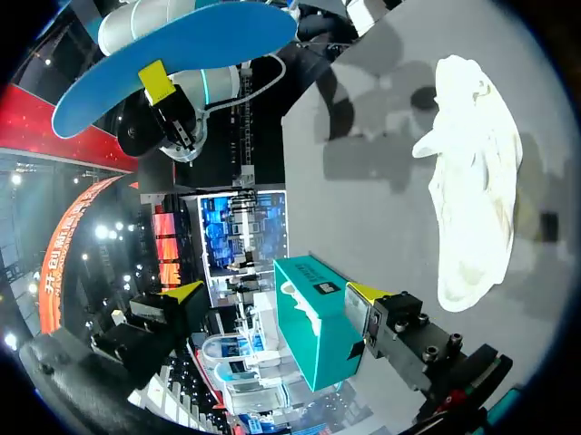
farther object (point (x=233, y=317) | point (x=352, y=358)): Point (x=233, y=317)
dist point (x=337, y=135) to point (x=233, y=317): 678.3 centimeters
distance from camera to point (x=281, y=372): 419.6 centimeters
point (x=352, y=358)–point (x=231, y=86) distance: 71.3 centimeters
distance from camera to point (x=221, y=166): 233.0 centimeters
farther target (point (x=337, y=135), point (x=231, y=86)): Point (x=337, y=135)
point (x=388, y=262) observed depth: 33.1 centimeters
